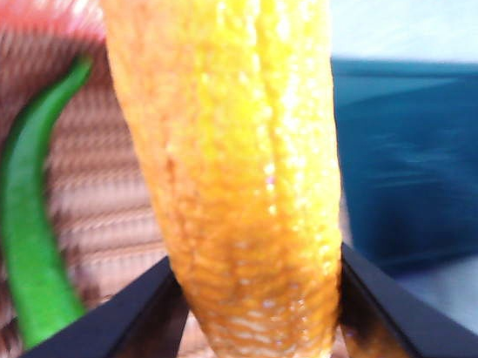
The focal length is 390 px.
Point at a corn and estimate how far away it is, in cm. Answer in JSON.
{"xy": [239, 146], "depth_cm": 7.3}
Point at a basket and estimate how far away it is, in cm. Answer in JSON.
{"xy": [109, 208], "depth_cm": 21.8}
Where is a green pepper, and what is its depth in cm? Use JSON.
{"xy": [34, 243], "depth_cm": 18.3}
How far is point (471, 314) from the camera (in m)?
0.315
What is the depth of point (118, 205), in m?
0.220
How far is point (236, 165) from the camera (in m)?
0.074
